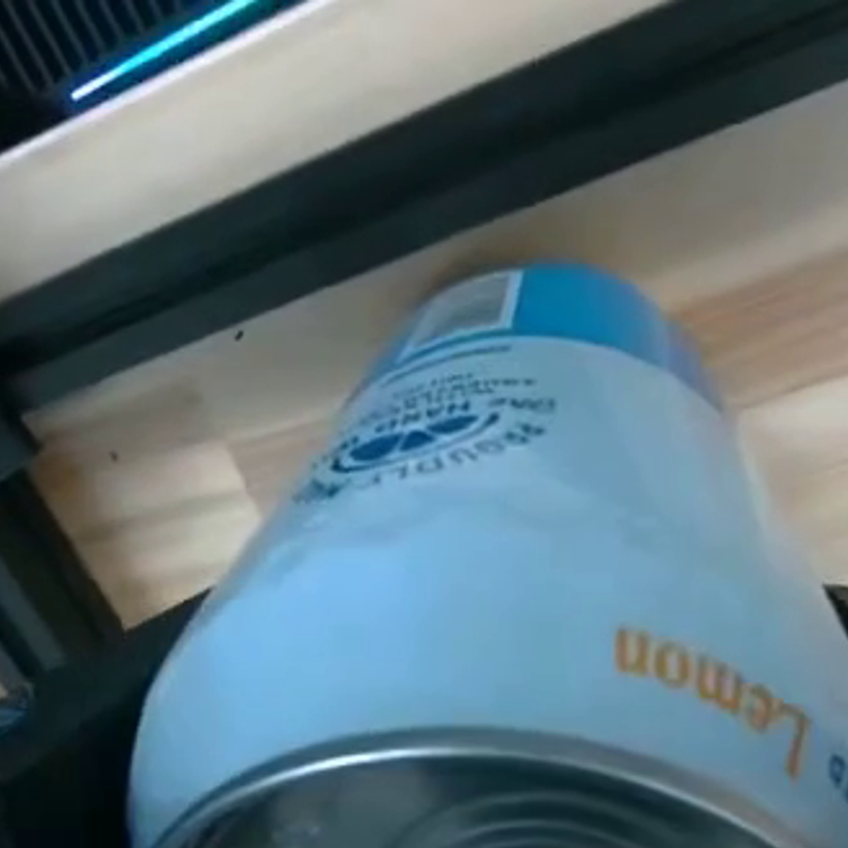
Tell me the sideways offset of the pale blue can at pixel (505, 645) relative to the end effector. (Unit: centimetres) left: 0.7 cm
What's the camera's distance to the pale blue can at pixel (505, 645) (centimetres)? approx. 5.4 cm
